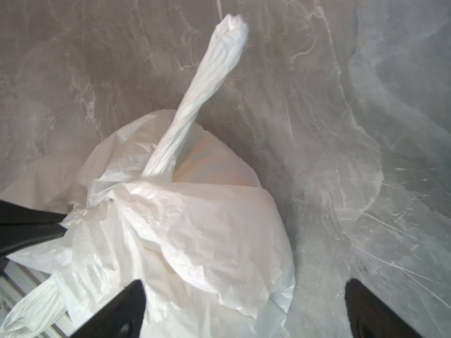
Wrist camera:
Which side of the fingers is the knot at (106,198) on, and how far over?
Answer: left by 4.2 in
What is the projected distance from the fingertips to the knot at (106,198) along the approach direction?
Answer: 2.7 in
